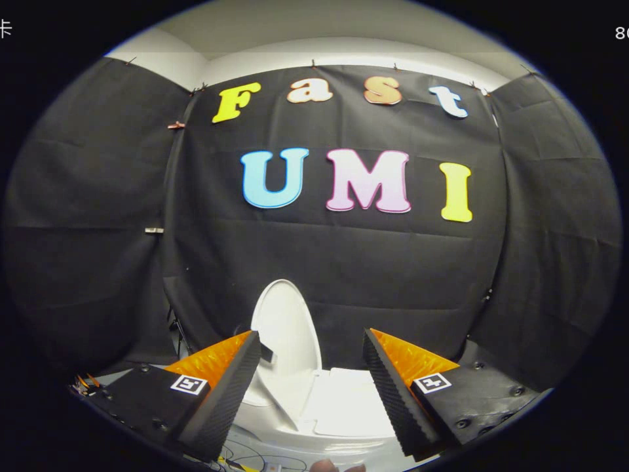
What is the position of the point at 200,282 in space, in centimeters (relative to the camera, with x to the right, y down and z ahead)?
(-64.7, 29.9, 105.0)

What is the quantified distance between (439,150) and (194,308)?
167.6cm

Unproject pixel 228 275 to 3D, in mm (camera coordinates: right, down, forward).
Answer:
(-444, 231, 1018)

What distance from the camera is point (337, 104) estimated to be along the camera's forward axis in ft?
2.815

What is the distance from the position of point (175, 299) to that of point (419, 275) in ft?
4.437

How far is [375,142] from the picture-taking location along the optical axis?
2.795 feet

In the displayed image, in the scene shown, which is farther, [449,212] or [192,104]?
[192,104]

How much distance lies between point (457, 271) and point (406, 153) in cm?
68.0

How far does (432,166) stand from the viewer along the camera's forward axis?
2.668ft

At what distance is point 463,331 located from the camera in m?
0.837

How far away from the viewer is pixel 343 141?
2.872ft

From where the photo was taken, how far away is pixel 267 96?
899 mm

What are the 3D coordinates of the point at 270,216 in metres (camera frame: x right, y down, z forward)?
(-0.203, -0.102, 0.955)

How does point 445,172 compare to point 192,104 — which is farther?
point 192,104

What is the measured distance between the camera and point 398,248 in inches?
34.38

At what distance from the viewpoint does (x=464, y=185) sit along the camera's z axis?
31.02 inches

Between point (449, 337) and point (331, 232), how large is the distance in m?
0.944

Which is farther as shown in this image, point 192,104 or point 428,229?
point 192,104

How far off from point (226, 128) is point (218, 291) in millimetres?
1031

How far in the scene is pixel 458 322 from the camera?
33.05 inches

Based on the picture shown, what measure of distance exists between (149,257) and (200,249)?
338 millimetres
